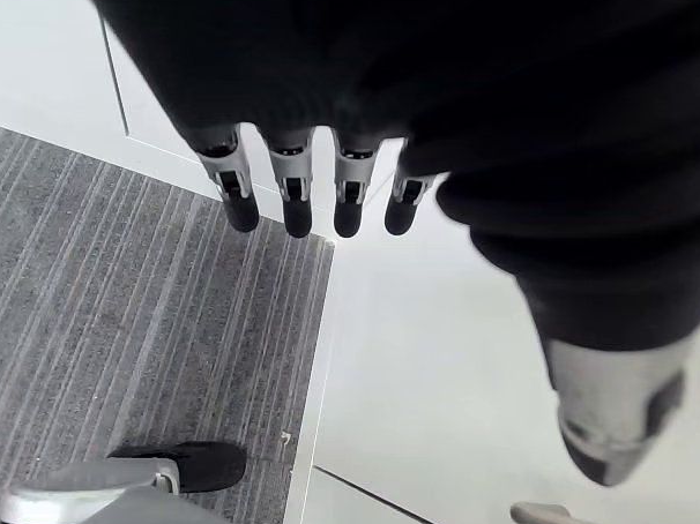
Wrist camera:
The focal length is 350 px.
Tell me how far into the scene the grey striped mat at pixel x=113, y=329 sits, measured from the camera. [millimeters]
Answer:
about 561 mm
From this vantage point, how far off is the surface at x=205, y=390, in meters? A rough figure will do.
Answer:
about 0.58 m
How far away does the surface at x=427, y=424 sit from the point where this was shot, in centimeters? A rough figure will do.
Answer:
about 35 cm
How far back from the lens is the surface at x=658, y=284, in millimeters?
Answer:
about 78 mm
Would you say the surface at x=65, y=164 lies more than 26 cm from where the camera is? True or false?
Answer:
true
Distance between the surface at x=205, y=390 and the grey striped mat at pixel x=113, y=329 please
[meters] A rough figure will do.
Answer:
about 0.17 m
